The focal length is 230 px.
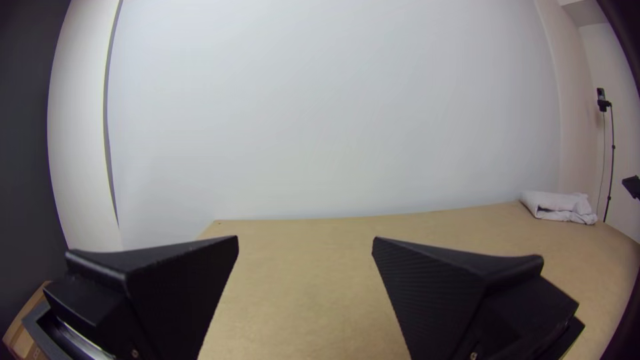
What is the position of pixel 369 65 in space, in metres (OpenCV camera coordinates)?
(0.159, -0.290, 0.500)

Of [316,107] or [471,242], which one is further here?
[316,107]

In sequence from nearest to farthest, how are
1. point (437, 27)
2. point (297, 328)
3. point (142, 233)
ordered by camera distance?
1. point (297, 328)
2. point (437, 27)
3. point (142, 233)

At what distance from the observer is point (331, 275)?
0.335 meters

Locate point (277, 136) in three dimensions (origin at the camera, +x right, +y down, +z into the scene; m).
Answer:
(-0.065, -0.110, 0.540)

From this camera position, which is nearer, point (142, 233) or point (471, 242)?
point (471, 242)

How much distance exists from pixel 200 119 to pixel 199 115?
0.011 meters

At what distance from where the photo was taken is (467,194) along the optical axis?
0.585 meters

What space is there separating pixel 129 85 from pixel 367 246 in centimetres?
77.0

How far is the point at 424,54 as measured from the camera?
0.487 metres

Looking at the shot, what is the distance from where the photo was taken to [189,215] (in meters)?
0.579

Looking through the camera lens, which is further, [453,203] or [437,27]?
[453,203]

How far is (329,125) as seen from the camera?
53.6 centimetres

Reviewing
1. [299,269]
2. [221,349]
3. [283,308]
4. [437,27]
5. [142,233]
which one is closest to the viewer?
[221,349]

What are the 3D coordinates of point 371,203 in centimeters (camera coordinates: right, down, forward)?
(17.3, 5.3, 58.3)

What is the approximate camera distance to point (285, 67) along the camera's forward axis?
1.646 feet

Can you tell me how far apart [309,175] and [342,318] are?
371 mm

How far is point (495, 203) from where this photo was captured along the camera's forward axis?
1.915 feet

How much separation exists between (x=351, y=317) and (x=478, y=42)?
0.805m

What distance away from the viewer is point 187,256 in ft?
0.210

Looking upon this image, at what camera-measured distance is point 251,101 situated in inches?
20.44

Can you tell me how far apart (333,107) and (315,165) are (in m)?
0.146

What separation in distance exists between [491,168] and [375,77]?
0.486 m
